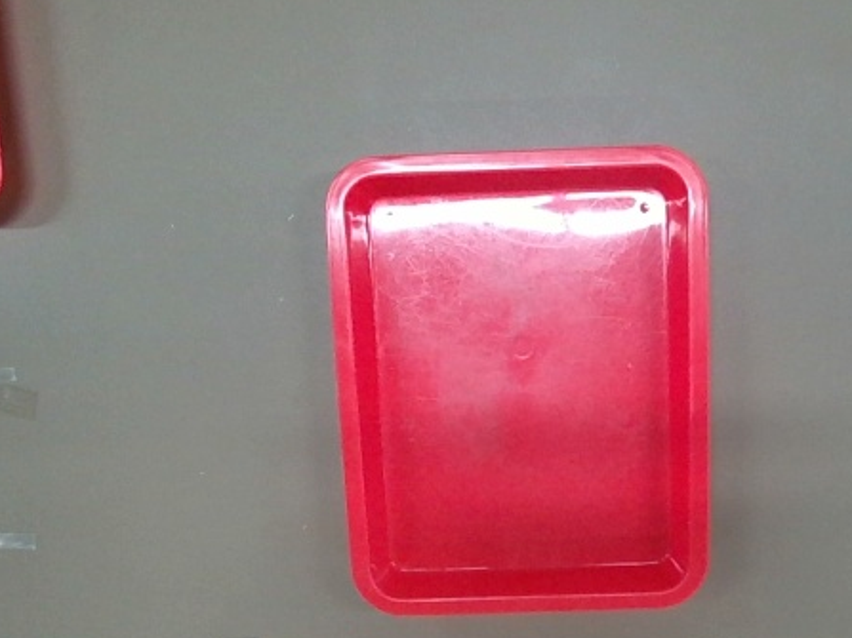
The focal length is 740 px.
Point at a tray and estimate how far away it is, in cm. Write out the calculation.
Position in the image: (521, 294)
Endpoints: (514, 153), (530, 610)
Apparent size = sqrt((530 - 514)^2 + (610 - 153)^2) = 457 px
Physical size: about 32.8 cm
Distance = focal length * physical size / apparent size = 740 * 32.8 / 457 = 53.1 cm
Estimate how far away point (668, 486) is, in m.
0.562
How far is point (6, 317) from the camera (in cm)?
55.3
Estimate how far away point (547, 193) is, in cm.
53.2
